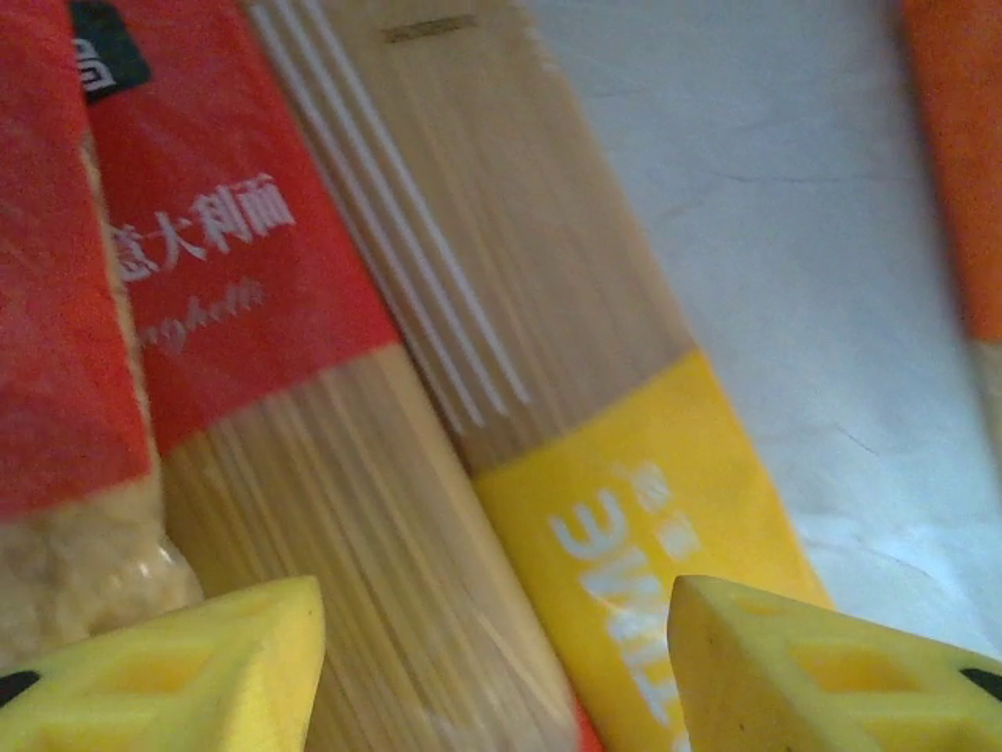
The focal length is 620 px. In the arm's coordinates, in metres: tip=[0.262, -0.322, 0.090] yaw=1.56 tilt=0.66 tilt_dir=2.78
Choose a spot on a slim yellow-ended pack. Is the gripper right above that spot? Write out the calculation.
Slim yellow-ended pack: pixel (627, 472)
Where the gripper would land: (451, 575)
Gap right in the picture ≈ 0.041 m
Gap up in the picture ≈ 0.020 m
Picture right, in the arm's axes = (cos(yaw), sin(yaw)) = (cos(1.56), sin(1.56)) = (0.011, 1.000)
Picture up, in the arm's axes = (-sin(yaw), cos(yaw)) = (-1.000, 0.011)
Move = gap right × picture right + gap up × picture up = 0.041 × (0.011, 1.000) + 0.020 × (-1.000, 0.011) = (-0.020, 0.041) m
Target = tip + move = (0.262, -0.322) + (-0.020, 0.041) = (0.242, -0.281) m
Distance to move = √((-0.020)² + 0.041²) = 0.046 m
Lined up (within 0.02 m)? 0.046 ≥ 0.02, so no
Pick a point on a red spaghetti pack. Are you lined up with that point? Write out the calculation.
Red spaghetti pack: pixel (266, 361)
Where the gripper would land: (451, 575)
Gap right in the picture ≈ -0.037 m
Gap up in the picture ≈ 0.042 m
Picture right, in the arm's axes = (cos(yaw), sin(yaw)) = (cos(1.56), sin(1.56)) = (0.011, 1.000)
Picture up, in the arm's axes = (-sin(yaw), cos(yaw)) = (-1.000, 0.011)
Move = gap right × picture right + gap up × picture up = -0.037 × (0.011, 1.000) + 0.042 × (-1.000, 0.011) = (-0.042, -0.037) m
Target = tip + move = (0.262, -0.322) + (-0.042, -0.037) = (0.220, -0.359) m
Distance to move = √((-0.042)² + (-0.037)²) = 0.056 m
Lined up (within 0.02 m)? 0.056 ≥ 0.02, so no
